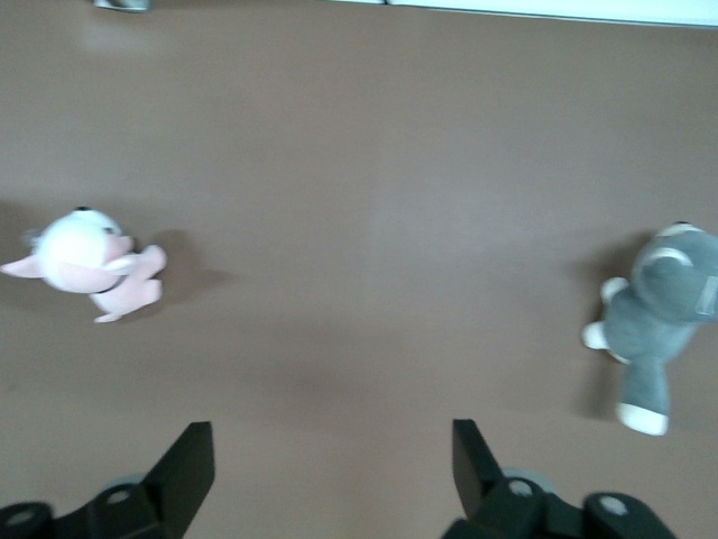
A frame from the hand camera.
> In this picture, how far from the camera is the spot at (91,30)? [mm] Answer in a sentence.
In this image, the depth of the spot at (91,30) is roughly 713 mm.
> Looking at this photo, what's the depth of the spot at (205,52)? [mm] Answer in a sentence.
The spot at (205,52) has a depth from the camera of 699 mm.
> What's the camera's distance to the spot at (687,124)? [mm] Answer in a sentence.
Looking through the camera, the spot at (687,124) is about 639 mm away.
> If I drew a straight line from the spot at (91,30) to the spot at (687,124), how long would it be? [mm] Answer in a sentence.
Between the spot at (91,30) and the spot at (687,124), the distance is 952 mm.
> For the spot at (228,225) and the spot at (192,509), how much farther from the camera is the first? [mm] Answer in a sentence.
Subtracting the depth of the spot at (192,509) from that of the spot at (228,225) gives 566 mm.
> Need depth of the spot at (522,381) from the camera. [mm] Answer in a sentence.
The picture puts the spot at (522,381) at a depth of 666 mm.
